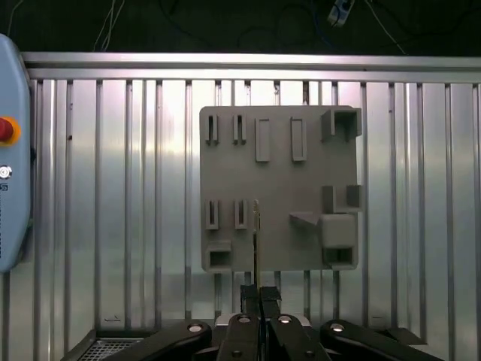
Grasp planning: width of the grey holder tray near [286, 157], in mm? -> 199 millimetres
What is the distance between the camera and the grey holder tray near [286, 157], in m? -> 0.392 metres
